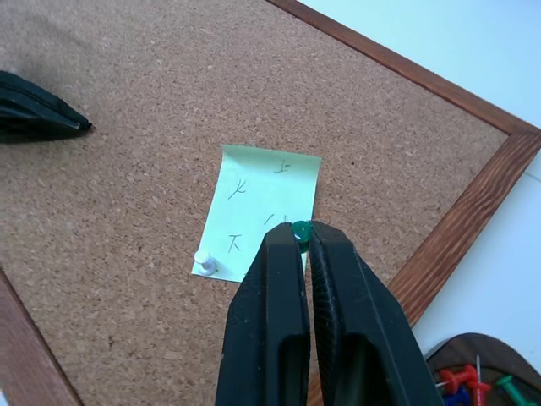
The flimsy green note at (263, 208) lies at roughly 16.9 cm from the camera.
The surface at (203, 258) lies at roughly 14.1 cm from the camera.
The surface at (296, 68) lies at roughly 23.4 cm from the camera.
The surface at (59, 38) lies at roughly 24.3 cm from the camera.
The surface at (133, 54) lies at roughly 23.6 cm from the camera.
The surface at (340, 307) lies at roughly 6.3 cm from the camera.
